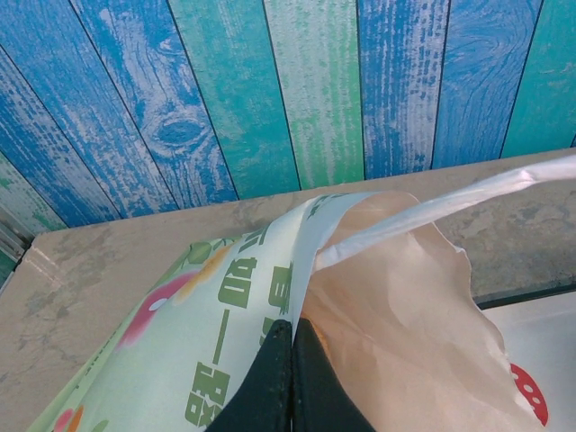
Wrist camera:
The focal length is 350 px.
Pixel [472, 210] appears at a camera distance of 42.1 centimeters.
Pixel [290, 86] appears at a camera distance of 41.8 centimeters.
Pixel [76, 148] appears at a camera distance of 46.4 centimeters.
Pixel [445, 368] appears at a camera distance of 15.7 centimeters.
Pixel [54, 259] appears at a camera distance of 49.5 centimeters.
